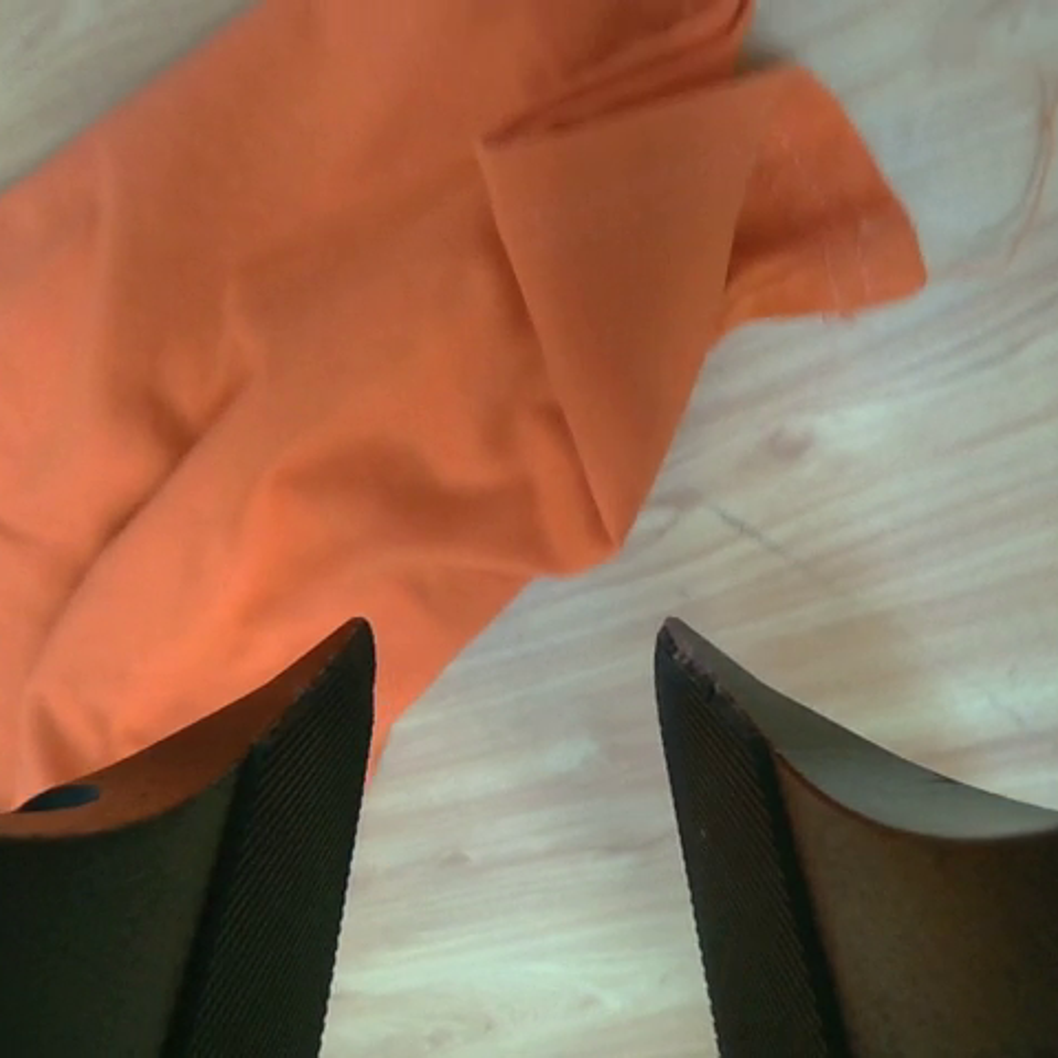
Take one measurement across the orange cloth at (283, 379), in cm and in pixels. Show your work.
Real size ≈ 15.0 cm
Edge pixels: (99, 125), (468, 635)
Size in the image = sqrt((468 - 99)^2 + (635 - 125)^2) = 629 px
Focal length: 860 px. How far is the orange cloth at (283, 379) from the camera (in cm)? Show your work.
Depth = focal length * real size / size in the image = 860 * 15.0 / 629 = 20.5 cm
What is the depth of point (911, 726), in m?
0.238
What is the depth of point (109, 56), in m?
0.173
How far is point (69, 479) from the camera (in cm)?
22.7
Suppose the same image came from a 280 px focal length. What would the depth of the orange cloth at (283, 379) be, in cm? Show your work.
Depth = focal length * real size / size in the image = 280 * 15.0 / 629 = 6.7 cm
